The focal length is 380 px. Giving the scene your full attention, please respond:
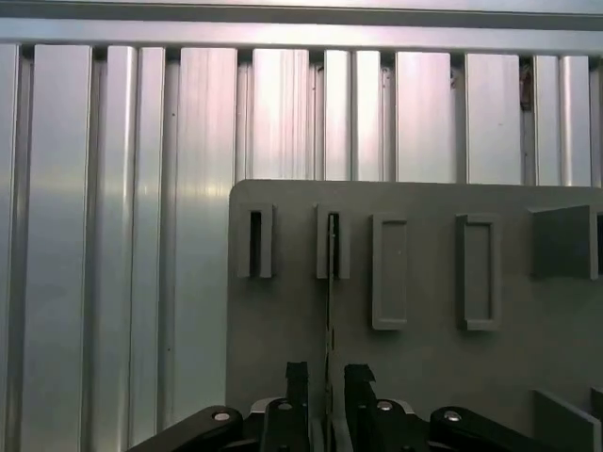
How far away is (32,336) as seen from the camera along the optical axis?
19.6 centimetres

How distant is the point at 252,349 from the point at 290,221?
2.72 inches

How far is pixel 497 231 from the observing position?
0.187 m

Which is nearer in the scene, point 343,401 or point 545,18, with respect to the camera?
point 343,401

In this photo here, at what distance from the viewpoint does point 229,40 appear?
20.6 cm

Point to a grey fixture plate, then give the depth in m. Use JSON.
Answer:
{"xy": [424, 378], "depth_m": 0.193}

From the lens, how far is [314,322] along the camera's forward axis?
0.633ft

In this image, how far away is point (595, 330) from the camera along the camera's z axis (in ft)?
0.647

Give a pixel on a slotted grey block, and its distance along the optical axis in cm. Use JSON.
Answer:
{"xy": [321, 245], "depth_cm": 17.8}

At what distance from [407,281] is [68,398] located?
18.9cm

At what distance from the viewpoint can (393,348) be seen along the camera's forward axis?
0.634 feet

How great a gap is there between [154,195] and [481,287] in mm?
178

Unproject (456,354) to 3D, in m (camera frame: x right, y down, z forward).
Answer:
(0.082, 0.064, 0.194)

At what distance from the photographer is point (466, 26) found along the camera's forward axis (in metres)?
0.210

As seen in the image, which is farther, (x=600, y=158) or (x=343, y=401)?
(x=600, y=158)

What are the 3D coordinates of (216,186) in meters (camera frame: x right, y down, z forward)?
(-0.045, -0.024, 0.202)

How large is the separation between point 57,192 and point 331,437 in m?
0.191

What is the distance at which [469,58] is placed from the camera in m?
0.208
